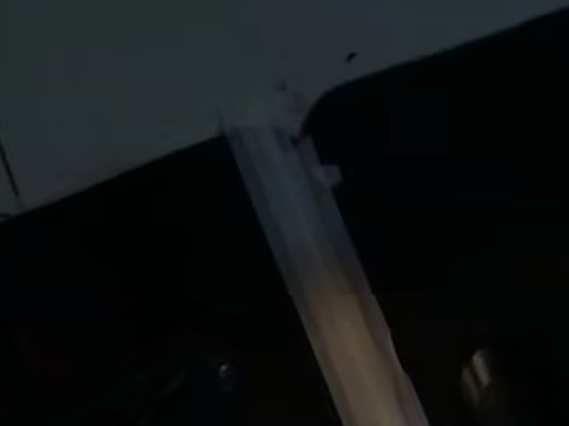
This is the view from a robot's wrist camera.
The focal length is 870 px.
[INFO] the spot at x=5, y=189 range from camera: 688 mm.
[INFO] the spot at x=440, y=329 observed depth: 634 mm.
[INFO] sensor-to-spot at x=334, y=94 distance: 661 mm.
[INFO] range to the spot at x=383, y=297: 644 mm.
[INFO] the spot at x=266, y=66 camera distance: 662 mm.
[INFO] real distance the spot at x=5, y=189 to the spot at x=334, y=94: 261 mm.
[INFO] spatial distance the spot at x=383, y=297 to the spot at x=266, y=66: 195 mm.
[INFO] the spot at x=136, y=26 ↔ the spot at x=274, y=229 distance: 190 mm.
